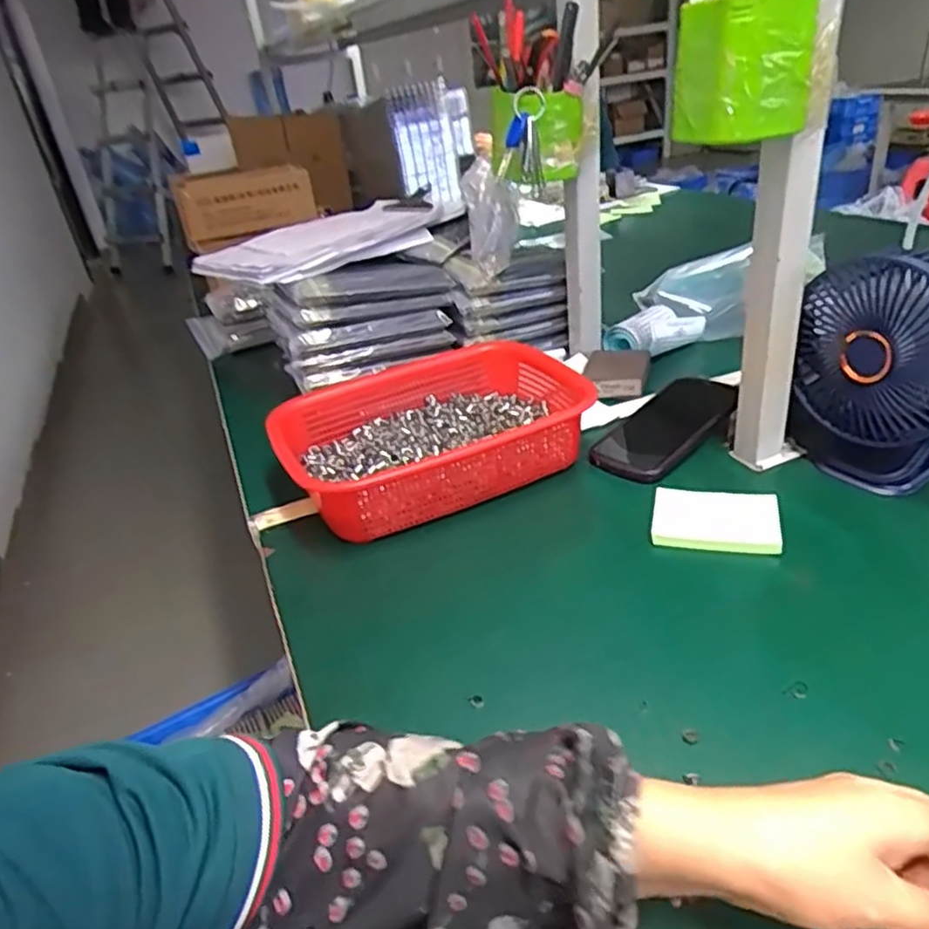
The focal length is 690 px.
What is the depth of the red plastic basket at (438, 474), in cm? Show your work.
Opposite edges: (292, 480), (595, 386)
Real size ≈ 30.5 cm
Size in pixels = √((595 − 292)² + (480 − 386)²) = 317 px
Distance = focal length × real size / size in pixels = 690 × 30.5 / 317 = 66.4 cm
